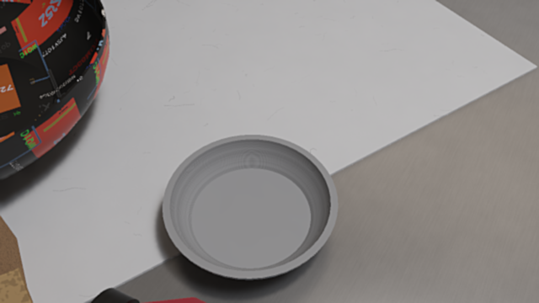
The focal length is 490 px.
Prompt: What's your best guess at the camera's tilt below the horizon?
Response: about 49 deg

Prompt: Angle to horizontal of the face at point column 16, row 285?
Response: about 39 deg

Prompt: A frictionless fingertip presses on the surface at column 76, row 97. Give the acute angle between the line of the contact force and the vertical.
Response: about 87 deg

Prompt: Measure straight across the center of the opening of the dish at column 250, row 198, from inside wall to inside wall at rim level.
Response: about 0.091 m

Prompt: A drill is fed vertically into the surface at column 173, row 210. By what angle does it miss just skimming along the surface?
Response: about 26 deg

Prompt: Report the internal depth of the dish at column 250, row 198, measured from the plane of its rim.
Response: about 0.017 m

